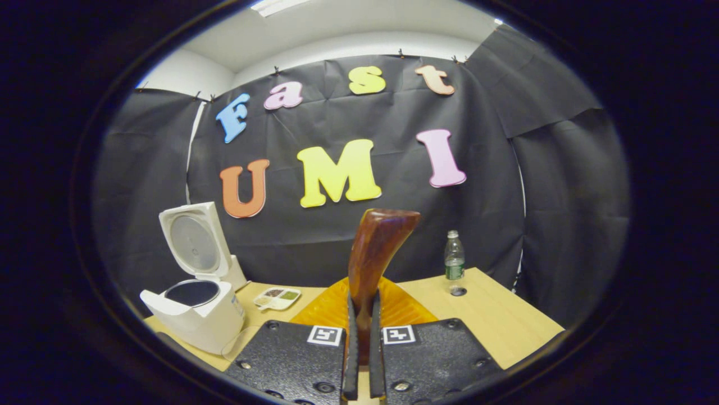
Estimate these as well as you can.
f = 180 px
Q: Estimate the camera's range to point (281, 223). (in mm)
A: 721 mm
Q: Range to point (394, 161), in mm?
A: 713 mm
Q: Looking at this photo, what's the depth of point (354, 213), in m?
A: 0.715 m
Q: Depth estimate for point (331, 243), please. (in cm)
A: 71.0 cm
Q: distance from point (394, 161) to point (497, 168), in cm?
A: 51.0 cm
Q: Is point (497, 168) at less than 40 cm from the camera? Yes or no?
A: no
